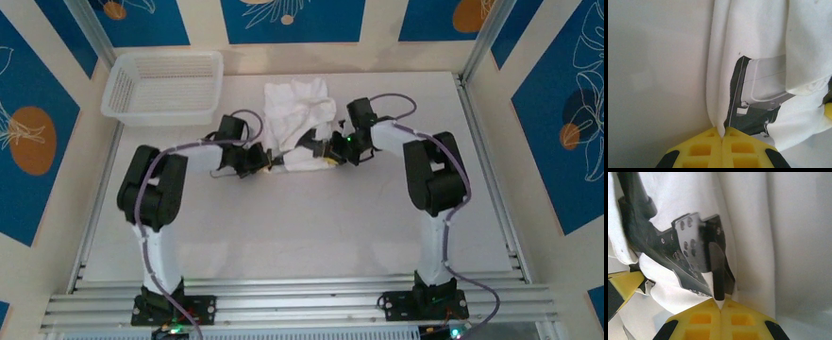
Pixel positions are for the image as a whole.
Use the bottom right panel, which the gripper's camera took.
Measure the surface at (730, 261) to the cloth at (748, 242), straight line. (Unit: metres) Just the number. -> 0.018
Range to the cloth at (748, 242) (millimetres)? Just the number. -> 81
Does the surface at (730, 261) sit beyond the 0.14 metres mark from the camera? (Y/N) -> N
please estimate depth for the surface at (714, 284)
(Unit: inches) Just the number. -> 3.0
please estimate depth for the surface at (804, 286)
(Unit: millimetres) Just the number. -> 69
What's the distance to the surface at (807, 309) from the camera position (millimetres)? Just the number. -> 72
